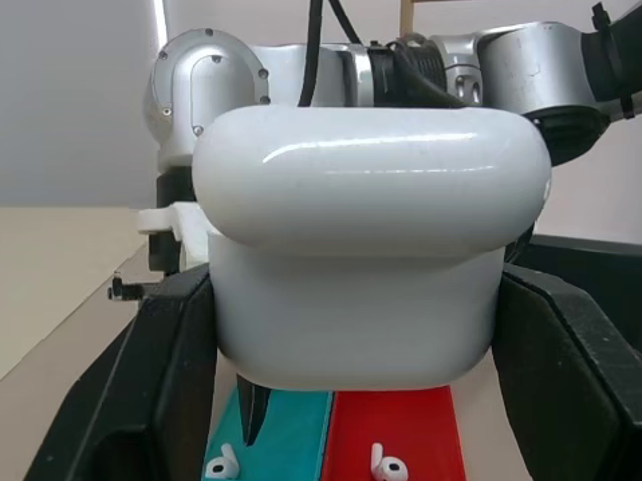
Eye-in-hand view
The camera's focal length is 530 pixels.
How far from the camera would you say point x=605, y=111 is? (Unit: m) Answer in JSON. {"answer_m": 0.303}
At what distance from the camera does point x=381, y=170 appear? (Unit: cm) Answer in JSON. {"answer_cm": 7.3}
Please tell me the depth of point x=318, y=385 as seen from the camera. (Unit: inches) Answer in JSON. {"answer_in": 3.7}
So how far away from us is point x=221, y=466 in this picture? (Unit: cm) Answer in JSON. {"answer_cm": 25.9}
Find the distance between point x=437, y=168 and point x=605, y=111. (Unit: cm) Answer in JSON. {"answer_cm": 27.8}
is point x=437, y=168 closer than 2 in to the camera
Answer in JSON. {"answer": false}
